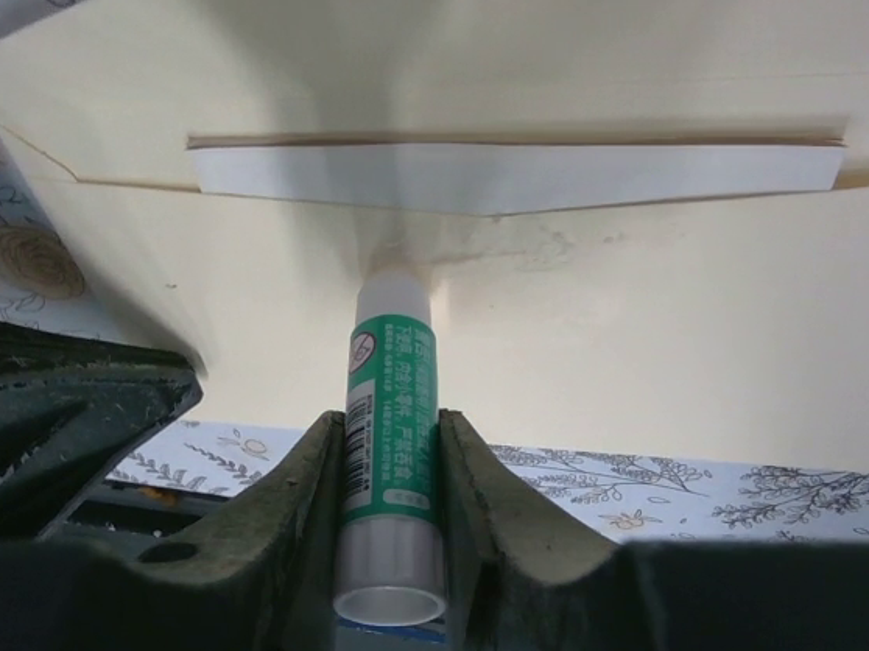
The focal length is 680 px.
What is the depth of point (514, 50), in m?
0.120
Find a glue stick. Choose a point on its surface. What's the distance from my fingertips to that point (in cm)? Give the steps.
Where the fingertips would meet: pixel (392, 427), depth ≈ 14.9 cm
Glue stick: pixel (391, 545), depth ≈ 11.3 cm
Forward = object depth - fingertip depth = 11.3 - 14.9 = -3.6 cm
Right of the fingertips ≈ 0.0 cm
Down from the fingertips ≈ 1.6 cm
Straight-line distance = √(forward² + right² + down²) = √((-3.6)² + 0.0² + 1.6²) = 3.9 cm
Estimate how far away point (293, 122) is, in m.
0.139
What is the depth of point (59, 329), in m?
0.205
